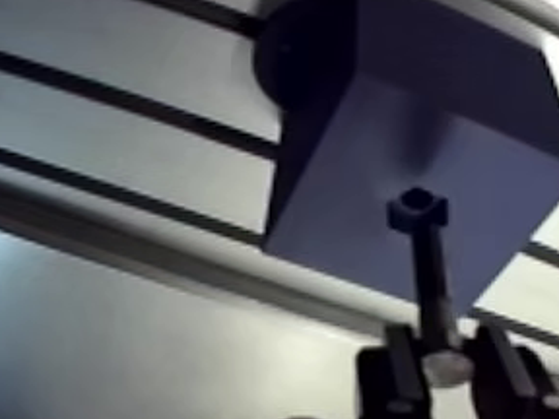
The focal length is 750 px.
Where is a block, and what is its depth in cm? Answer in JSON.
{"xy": [416, 130], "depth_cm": 20.1}
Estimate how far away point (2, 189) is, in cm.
31.9
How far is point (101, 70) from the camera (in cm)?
27.0
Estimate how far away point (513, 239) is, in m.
0.227
